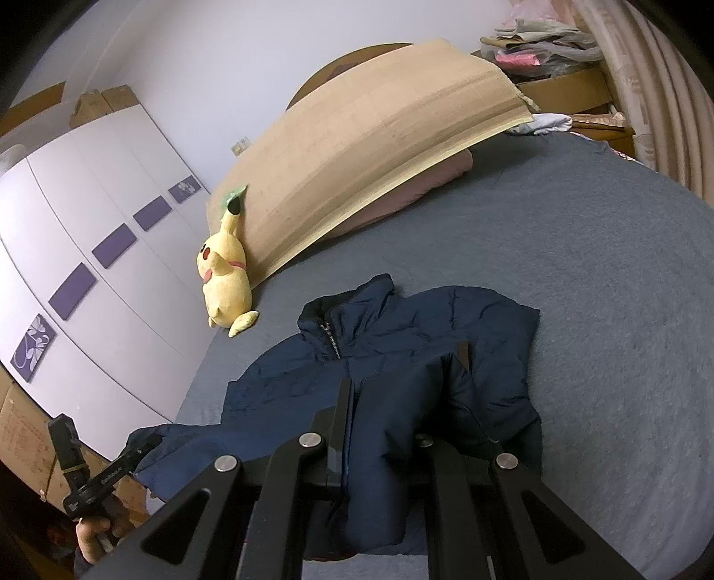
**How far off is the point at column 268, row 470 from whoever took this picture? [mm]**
65mm.

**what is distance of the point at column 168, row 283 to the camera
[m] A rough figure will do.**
1.17m.

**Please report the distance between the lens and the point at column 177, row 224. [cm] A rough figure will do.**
126cm.

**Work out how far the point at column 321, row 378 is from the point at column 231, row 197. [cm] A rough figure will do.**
64cm.

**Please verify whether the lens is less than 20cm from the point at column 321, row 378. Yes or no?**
No.

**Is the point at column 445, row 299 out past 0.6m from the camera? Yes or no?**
No.

